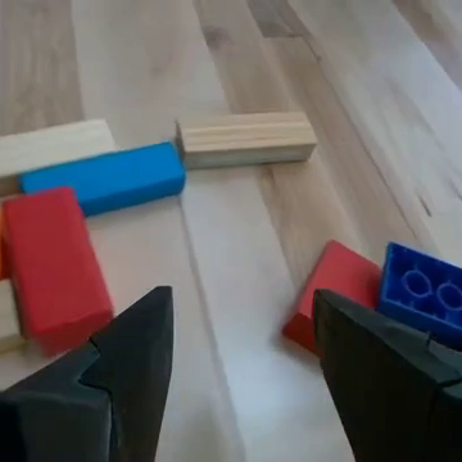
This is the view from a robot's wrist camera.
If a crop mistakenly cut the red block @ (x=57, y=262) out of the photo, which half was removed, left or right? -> left
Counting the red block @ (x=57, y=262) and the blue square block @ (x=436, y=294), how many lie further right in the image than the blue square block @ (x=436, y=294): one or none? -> none
